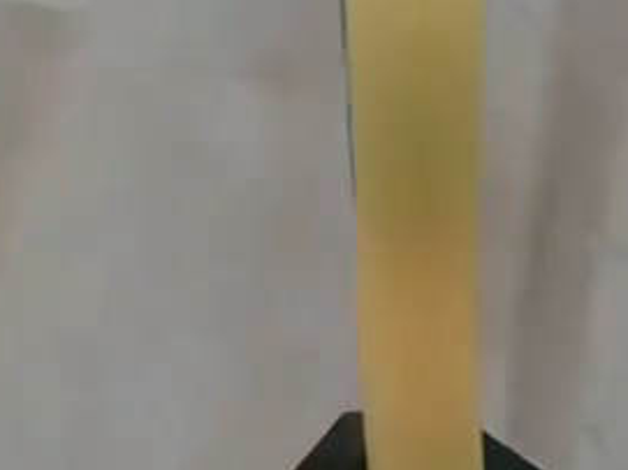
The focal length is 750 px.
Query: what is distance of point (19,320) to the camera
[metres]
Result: 0.255 m
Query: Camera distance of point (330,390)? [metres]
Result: 0.245 m
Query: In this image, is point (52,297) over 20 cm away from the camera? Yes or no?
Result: yes
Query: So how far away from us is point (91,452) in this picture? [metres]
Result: 0.239 m
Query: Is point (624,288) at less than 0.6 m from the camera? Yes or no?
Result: yes
